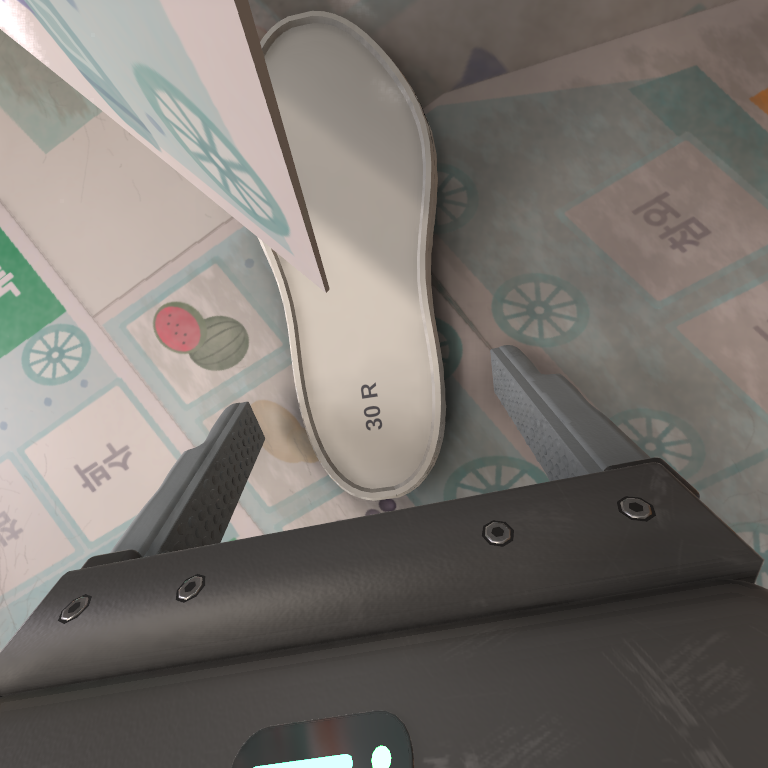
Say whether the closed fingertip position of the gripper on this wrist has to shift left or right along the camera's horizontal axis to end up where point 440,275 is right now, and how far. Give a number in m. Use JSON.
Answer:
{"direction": "right", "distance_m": 0.032}

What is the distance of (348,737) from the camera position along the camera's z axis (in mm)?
38

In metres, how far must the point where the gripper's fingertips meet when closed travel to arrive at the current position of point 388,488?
0.039

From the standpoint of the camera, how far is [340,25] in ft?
0.514

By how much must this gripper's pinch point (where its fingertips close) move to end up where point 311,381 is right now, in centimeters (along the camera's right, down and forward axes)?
(-2.6, -0.6, 0.2)

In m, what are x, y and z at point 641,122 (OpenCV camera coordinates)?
(0.118, -0.120, 0.168)

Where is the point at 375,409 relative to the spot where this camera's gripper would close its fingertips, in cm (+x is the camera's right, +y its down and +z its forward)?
(0.2, 0.6, -0.1)

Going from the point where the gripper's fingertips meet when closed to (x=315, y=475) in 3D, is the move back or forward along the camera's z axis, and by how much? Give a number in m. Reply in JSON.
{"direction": "forward", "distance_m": 0.023}

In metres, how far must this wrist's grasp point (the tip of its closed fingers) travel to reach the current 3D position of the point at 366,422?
0.011

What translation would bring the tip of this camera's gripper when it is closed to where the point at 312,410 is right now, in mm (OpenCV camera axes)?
(-25, 6, 1)

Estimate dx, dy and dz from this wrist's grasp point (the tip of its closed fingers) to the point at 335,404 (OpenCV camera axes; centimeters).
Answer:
(-1.5, 0.4, 0.1)

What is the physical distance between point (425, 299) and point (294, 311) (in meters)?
0.055

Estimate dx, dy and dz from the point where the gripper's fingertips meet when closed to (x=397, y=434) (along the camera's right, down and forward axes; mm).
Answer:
(11, 16, -2)

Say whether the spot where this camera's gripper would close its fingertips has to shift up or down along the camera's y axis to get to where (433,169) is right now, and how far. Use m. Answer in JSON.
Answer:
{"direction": "up", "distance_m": 0.094}

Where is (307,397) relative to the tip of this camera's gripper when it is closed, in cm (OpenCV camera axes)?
(-2.7, 0.1, 0.1)

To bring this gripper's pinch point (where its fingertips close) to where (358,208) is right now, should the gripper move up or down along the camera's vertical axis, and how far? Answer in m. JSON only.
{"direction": "up", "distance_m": 0.079}

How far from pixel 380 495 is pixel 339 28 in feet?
0.655

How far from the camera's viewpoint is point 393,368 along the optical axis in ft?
0.497

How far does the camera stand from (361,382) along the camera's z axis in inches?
6.00

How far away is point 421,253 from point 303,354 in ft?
0.212
